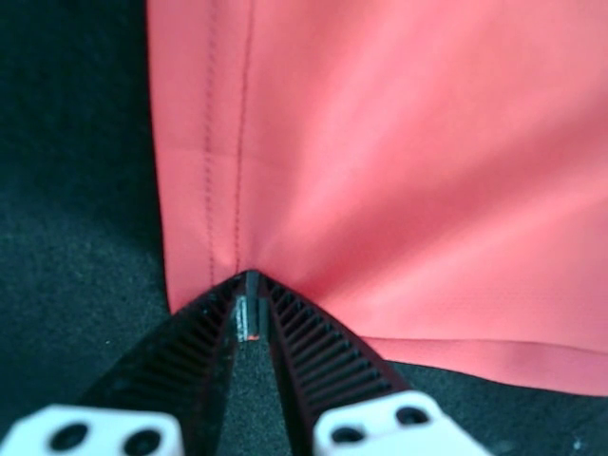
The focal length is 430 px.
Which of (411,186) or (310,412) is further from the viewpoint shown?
(411,186)

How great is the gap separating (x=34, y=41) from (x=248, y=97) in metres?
0.058

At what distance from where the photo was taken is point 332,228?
0.129m

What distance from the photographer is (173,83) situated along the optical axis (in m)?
0.114

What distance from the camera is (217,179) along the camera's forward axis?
0.122m

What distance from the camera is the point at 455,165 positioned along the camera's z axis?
12.9cm

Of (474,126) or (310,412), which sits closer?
(310,412)

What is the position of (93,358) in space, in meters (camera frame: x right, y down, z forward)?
(-0.068, 0.043, 0.140)

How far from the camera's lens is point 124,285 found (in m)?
0.131

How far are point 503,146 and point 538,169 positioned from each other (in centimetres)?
1.3

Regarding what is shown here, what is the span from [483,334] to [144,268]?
0.365 ft

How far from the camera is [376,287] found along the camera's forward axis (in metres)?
0.135

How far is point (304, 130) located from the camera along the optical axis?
11.8 cm

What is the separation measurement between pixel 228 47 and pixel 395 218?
6.8cm

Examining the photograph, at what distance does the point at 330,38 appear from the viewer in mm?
112

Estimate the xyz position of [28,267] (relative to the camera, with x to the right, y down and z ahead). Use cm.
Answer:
(-8.4, 1.3, 13.2)
